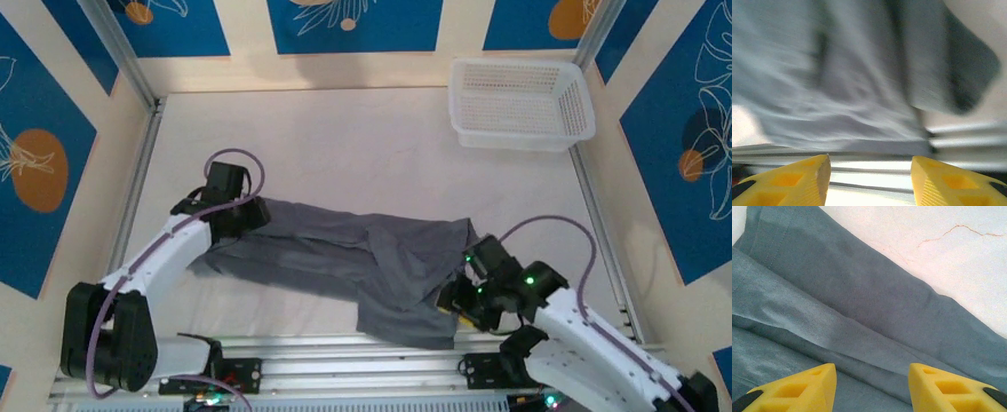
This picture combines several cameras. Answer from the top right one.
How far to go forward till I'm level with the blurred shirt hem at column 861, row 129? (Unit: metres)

I'd say 0.062 metres.

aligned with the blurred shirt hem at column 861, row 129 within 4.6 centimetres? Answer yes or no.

Yes.

